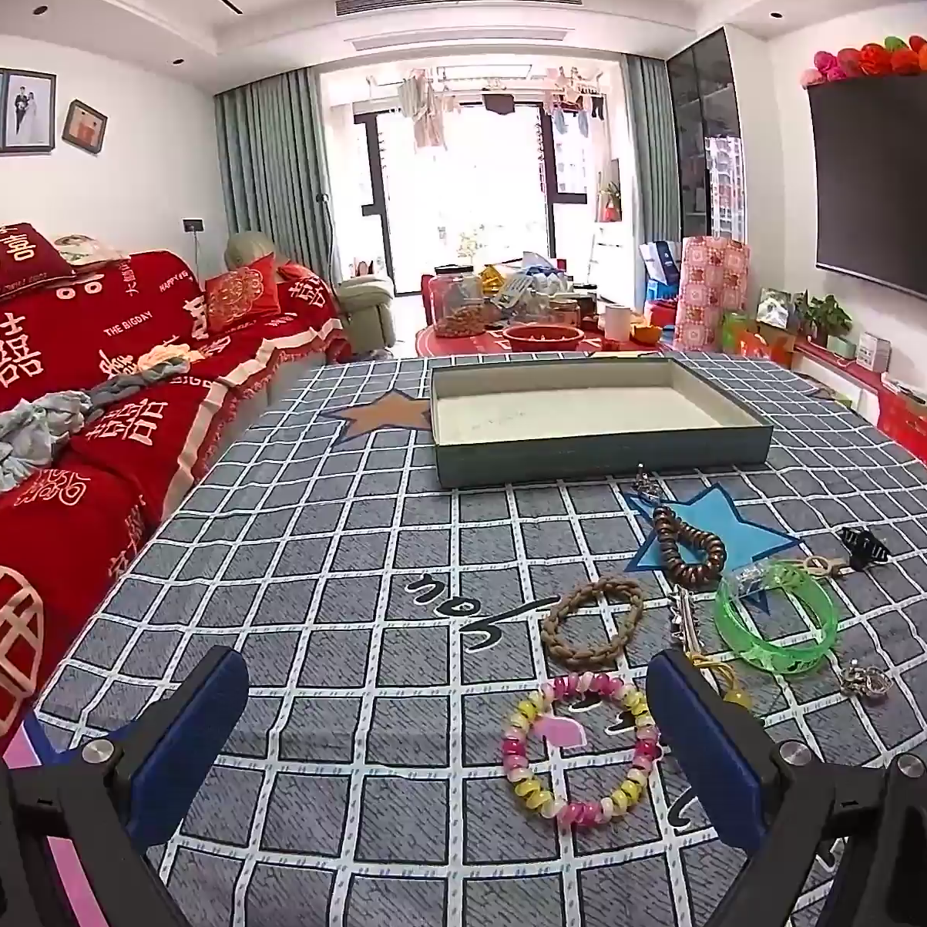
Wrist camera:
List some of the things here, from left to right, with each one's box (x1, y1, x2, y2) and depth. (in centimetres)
1. red pillow: [206, 254, 280, 333], 201.3 cm
2. green rectangular tray: [431, 355, 773, 489], 43.9 cm
3. pink and yellow bracelet: [502, 672, 661, 827], 15.1 cm
4. brown braided bracelet: [541, 576, 644, 671], 20.4 cm
5. brown braided bracelet: [652, 505, 727, 589], 25.6 cm
6. green bracelet: [714, 560, 838, 674], 22.2 cm

